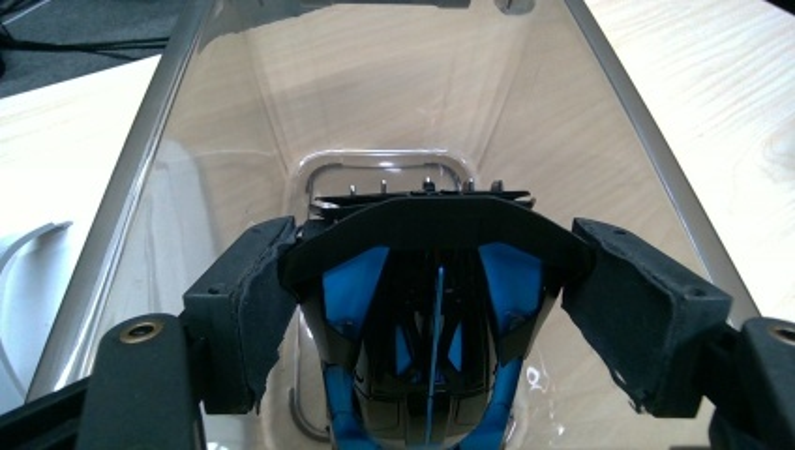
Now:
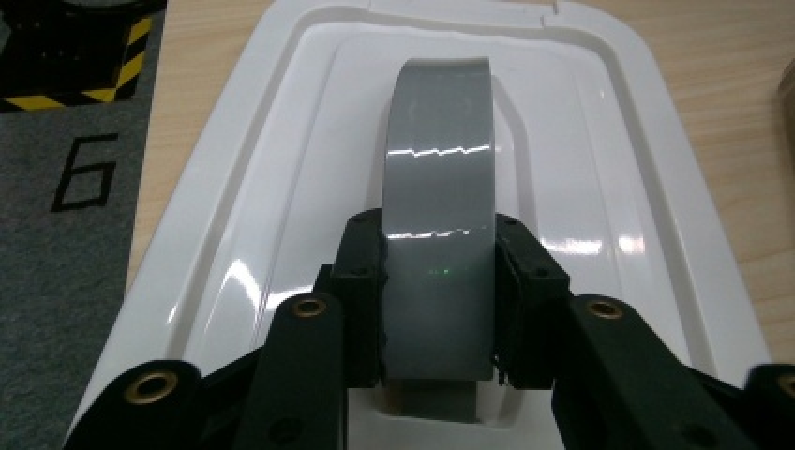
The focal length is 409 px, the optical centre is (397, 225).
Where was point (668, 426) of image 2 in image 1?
on the gripper
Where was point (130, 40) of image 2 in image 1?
out of view
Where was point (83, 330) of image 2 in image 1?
out of view
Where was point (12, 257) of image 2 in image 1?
out of view
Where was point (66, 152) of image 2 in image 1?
out of view
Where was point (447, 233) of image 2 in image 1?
out of view
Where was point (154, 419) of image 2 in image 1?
on the gripper
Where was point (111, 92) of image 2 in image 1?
out of view
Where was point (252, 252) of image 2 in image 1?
out of view
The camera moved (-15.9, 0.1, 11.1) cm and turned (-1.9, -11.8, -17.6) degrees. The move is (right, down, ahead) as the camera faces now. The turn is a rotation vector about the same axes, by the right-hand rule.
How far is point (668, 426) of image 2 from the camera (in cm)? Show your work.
In image 1: it moves with the camera, so can't triangulate
Depth by eye ≈ 4.7 cm
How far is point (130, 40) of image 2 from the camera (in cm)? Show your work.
In image 1: out of view, so can't triangulate
Depth by eye ≈ 111.7 cm
